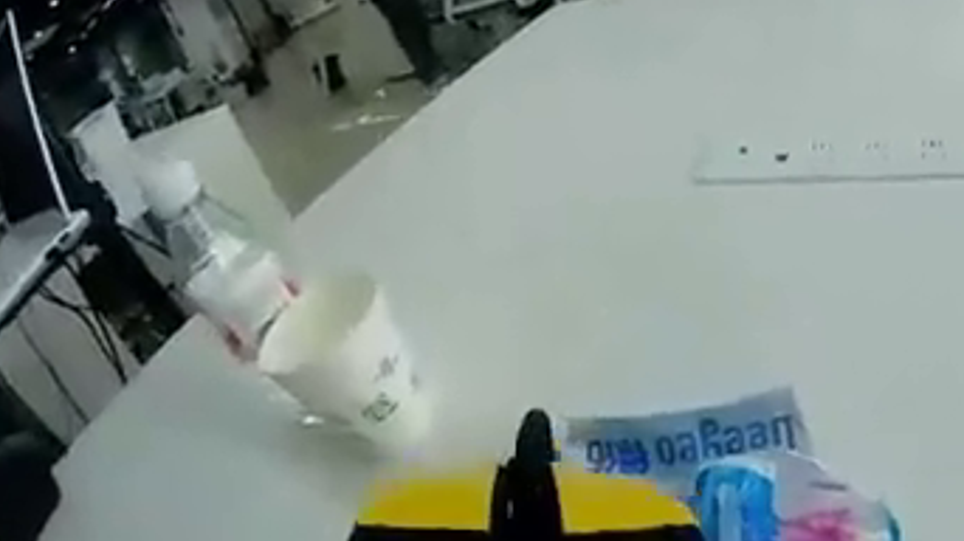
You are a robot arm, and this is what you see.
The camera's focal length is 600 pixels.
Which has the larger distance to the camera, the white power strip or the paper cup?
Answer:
The white power strip
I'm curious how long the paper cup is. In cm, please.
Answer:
9.6 centimeters
